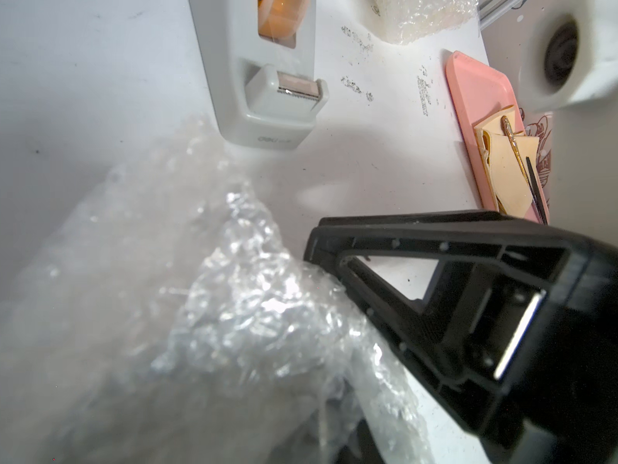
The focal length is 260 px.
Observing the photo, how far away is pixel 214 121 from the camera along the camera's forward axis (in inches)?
5.53

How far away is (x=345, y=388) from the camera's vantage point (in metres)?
0.08

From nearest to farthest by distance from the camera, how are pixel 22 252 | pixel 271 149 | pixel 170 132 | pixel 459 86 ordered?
pixel 22 252 < pixel 170 132 < pixel 271 149 < pixel 459 86

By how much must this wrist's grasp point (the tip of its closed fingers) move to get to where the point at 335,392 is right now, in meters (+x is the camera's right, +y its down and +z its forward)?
(0.004, -0.003, -0.016)

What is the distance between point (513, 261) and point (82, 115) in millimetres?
164

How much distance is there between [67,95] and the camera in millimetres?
107

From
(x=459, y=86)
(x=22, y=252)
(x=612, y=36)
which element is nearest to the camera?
(x=612, y=36)

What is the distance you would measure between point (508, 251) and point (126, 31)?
17.8 centimetres

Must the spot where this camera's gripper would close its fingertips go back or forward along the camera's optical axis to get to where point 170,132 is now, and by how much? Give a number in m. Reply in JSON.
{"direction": "forward", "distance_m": 0.031}

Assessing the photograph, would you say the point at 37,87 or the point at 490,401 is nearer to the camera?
the point at 490,401

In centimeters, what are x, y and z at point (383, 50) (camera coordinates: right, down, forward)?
(7.7, -17.2, 25.7)

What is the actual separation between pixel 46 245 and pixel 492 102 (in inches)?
22.22

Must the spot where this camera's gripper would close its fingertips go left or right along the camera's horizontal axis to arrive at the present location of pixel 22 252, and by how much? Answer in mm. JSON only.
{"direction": "left", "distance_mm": 102}

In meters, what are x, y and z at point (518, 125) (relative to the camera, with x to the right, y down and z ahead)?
(0.390, -0.185, 0.460)

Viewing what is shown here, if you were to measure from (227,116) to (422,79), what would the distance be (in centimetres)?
26.5

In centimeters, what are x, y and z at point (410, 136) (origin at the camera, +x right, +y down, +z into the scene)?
(10.3, -9.1, 25.7)

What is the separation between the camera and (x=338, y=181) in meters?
0.19

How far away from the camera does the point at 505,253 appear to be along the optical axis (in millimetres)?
75

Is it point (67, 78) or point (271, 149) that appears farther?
point (271, 149)

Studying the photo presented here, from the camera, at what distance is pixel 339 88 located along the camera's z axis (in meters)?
0.21

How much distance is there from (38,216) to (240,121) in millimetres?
84

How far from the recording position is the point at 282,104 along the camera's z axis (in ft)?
0.41

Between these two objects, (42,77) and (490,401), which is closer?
(490,401)

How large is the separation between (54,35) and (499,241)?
0.584ft

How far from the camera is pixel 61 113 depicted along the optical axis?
0.10 m

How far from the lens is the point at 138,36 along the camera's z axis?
126 mm

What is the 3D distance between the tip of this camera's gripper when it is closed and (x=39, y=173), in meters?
0.12
